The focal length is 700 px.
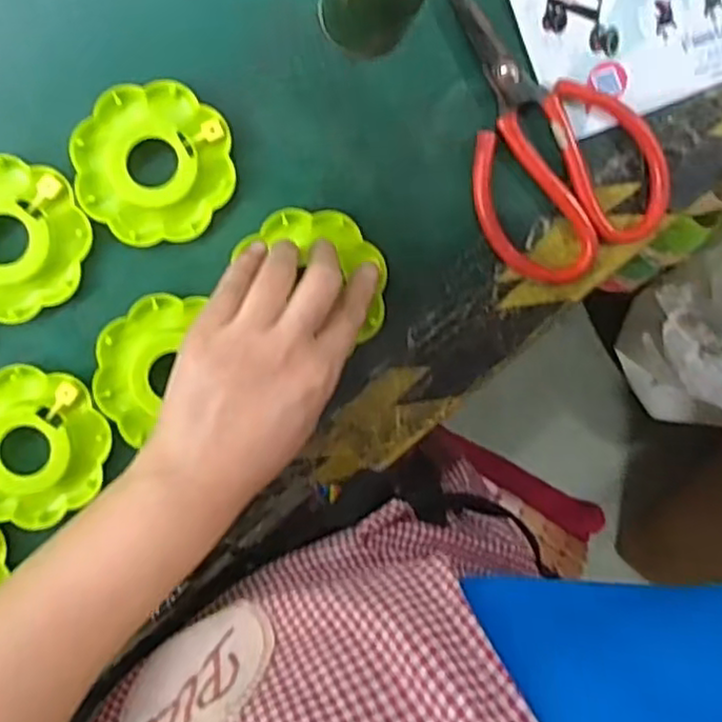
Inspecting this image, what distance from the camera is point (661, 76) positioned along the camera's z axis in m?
0.400

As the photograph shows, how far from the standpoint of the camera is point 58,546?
1.027 ft

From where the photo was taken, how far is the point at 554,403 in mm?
1189

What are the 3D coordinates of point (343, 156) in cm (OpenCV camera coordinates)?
(-1.0, -11.7, 38.0)

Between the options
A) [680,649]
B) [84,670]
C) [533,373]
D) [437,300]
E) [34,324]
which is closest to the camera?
[680,649]

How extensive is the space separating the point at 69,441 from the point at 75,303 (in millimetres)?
75

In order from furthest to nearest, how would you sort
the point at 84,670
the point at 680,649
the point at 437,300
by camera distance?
the point at 437,300
the point at 84,670
the point at 680,649

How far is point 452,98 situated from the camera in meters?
0.385

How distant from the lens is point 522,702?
0.249 metres

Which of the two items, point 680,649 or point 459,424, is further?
point 459,424

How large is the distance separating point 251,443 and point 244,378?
3.0cm

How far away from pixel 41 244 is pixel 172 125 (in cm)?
9.5

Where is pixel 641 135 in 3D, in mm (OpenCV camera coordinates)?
(157, -131, 403)

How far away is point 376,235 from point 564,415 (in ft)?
2.845

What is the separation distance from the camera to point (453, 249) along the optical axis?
1.326 feet

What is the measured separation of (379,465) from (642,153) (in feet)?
0.767

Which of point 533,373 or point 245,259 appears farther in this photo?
point 533,373

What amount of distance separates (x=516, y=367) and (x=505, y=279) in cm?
77.7

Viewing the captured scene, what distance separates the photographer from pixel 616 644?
0.261m

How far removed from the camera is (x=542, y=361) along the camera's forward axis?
1.179 meters

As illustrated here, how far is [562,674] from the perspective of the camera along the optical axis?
0.255m

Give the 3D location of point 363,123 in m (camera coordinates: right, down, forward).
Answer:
(0.001, -0.136, 0.380)

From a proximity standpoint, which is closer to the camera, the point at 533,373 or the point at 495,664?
the point at 495,664
